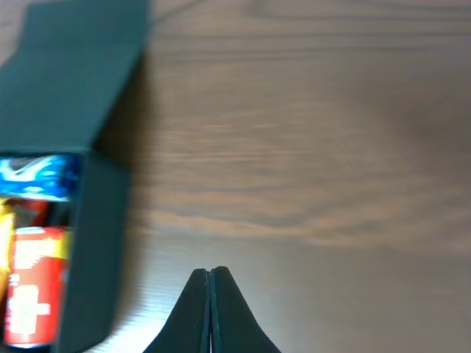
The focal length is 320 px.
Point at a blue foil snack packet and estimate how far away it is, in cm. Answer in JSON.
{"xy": [37, 177], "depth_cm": 27.7}
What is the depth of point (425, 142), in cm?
28.6
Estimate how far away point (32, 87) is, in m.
0.36
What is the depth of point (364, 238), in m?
0.28
